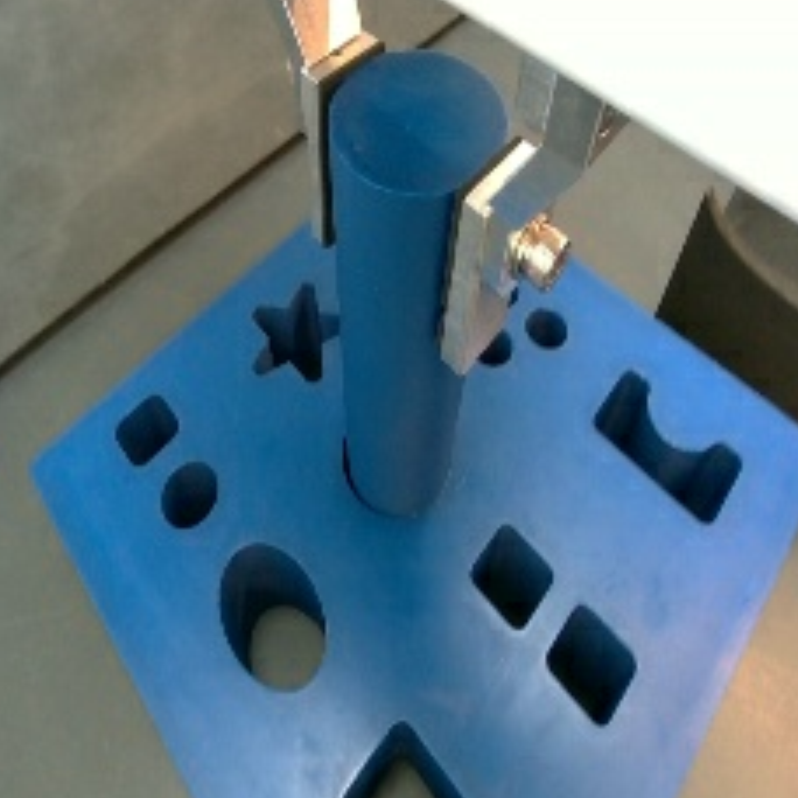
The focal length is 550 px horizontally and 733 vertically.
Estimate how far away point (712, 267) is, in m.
0.258
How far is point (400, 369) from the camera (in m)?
0.146
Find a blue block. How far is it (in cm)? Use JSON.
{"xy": [502, 663], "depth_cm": 17.9}
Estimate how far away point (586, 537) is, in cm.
19.7
